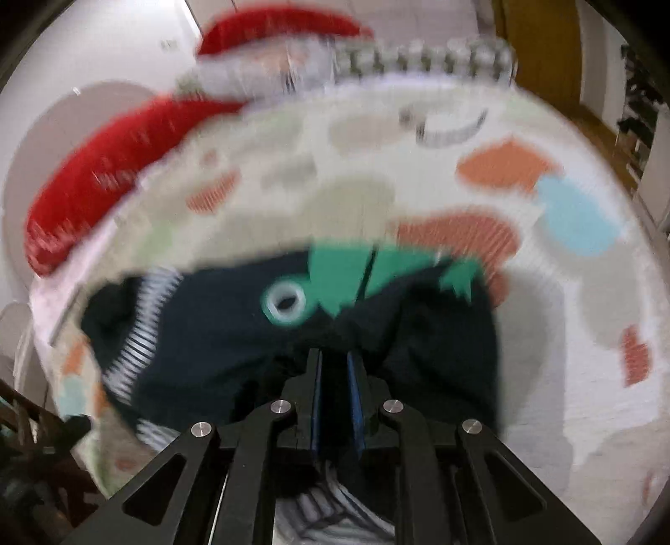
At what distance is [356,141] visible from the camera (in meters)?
0.27

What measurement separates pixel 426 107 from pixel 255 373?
38.7 centimetres

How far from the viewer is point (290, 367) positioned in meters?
0.13

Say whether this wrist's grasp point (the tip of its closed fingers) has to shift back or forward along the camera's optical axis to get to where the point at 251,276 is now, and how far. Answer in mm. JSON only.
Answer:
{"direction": "forward", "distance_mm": 44}

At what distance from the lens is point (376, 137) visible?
0.875 ft

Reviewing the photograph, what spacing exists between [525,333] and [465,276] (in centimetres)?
5.4

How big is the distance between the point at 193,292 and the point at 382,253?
0.14m

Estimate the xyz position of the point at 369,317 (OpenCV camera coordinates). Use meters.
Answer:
(0.019, 0.014, 0.123)

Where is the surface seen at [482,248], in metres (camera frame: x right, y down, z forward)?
(0.103, -0.027, 0.151)

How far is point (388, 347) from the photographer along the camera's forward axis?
11.5 cm

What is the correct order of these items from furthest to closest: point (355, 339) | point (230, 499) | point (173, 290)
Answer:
1. point (173, 290)
2. point (355, 339)
3. point (230, 499)

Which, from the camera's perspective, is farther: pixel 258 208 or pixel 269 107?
pixel 269 107

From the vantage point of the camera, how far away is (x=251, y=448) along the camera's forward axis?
2.30 inches

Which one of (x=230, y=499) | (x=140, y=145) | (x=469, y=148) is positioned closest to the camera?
(x=230, y=499)

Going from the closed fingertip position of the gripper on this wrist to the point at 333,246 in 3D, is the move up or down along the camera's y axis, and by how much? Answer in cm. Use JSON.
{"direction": "up", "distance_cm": 6.5}

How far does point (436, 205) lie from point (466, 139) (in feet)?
0.40

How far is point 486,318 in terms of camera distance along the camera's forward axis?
112 mm

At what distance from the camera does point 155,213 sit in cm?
35.3

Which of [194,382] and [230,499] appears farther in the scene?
[194,382]

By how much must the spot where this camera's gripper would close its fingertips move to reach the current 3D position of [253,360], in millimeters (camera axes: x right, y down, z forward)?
(-45, 4, 8)

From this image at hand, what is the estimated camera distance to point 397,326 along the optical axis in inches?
4.68

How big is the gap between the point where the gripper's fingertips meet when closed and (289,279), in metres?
0.06

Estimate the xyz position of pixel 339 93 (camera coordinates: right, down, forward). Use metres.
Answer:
(0.019, -0.405, 0.422)

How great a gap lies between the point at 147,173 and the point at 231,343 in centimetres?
66.9

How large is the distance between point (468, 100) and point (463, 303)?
38.3 cm

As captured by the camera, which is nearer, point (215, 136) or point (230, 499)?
point (230, 499)

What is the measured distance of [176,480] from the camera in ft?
0.15
